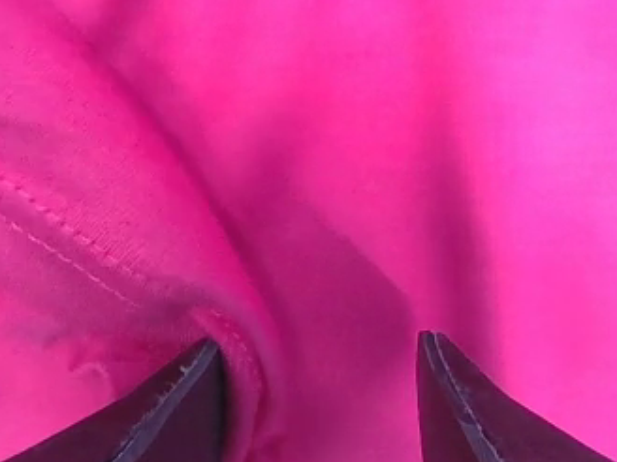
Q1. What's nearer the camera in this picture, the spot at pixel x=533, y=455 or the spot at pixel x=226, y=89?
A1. the spot at pixel x=533, y=455

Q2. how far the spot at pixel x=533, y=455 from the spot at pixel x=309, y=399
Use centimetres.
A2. 7.9cm

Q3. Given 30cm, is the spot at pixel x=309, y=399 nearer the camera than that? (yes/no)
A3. yes

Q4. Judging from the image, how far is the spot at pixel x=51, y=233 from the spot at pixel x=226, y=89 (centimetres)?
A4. 4.2cm

